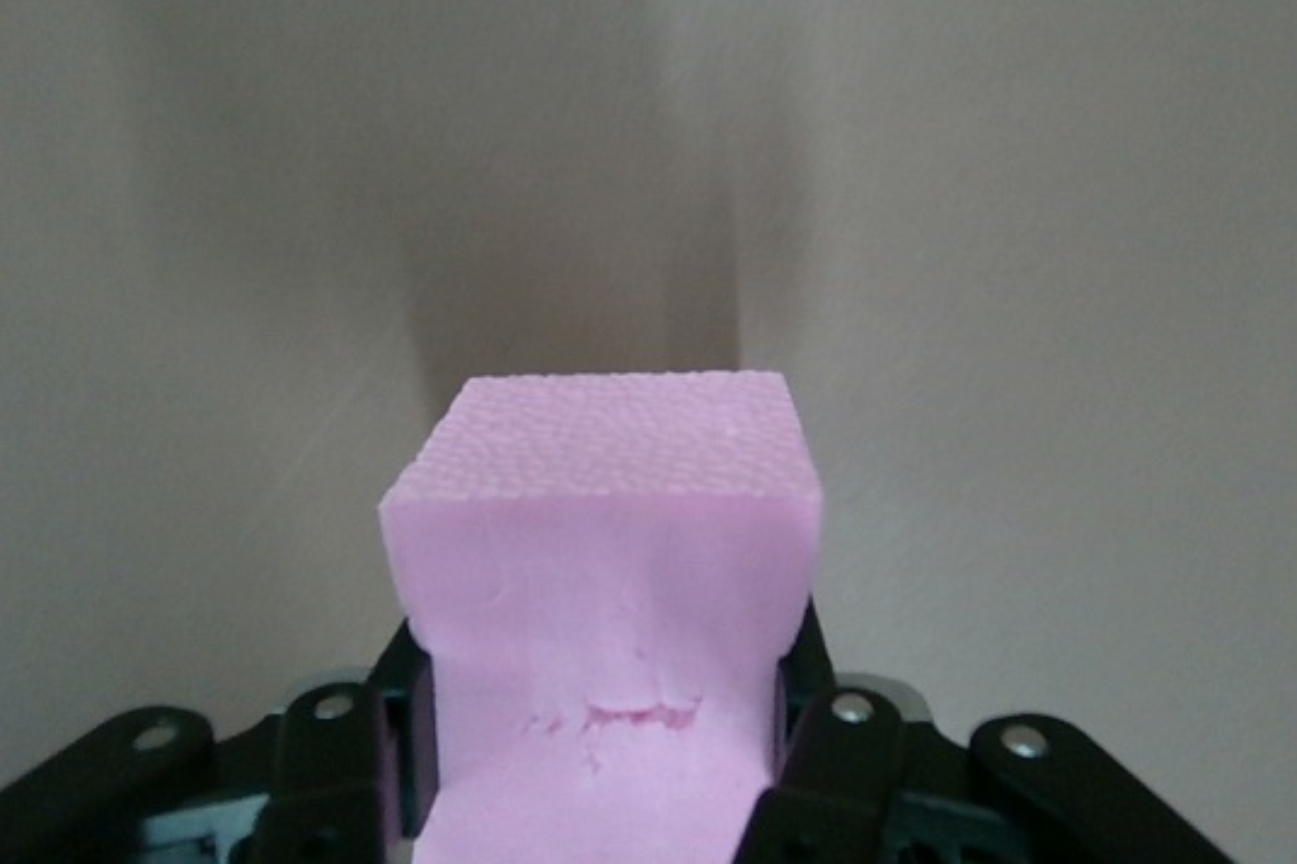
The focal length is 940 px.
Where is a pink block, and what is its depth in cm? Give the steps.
Pixel: (601, 538)
Edge pixels: (412, 624), (797, 624)
Apparent span = 797 - 412 = 385 px
Physical span ≈ 5.1 cm
Distance = focal length * physical span / apparent span = 940 * 5.1 / 385 = 12.5 cm
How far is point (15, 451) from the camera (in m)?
0.212
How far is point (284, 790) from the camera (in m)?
0.095
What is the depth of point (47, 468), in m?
0.213
